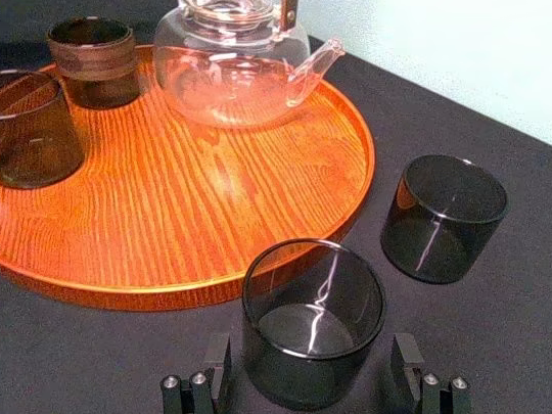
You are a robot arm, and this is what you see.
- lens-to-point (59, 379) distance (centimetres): 20.4
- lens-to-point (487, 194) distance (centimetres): 25.9
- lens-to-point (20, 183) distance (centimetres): 29.2
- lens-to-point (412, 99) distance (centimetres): 45.1
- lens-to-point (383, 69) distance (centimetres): 50.8
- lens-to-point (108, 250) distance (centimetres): 26.2
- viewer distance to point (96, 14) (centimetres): 56.8
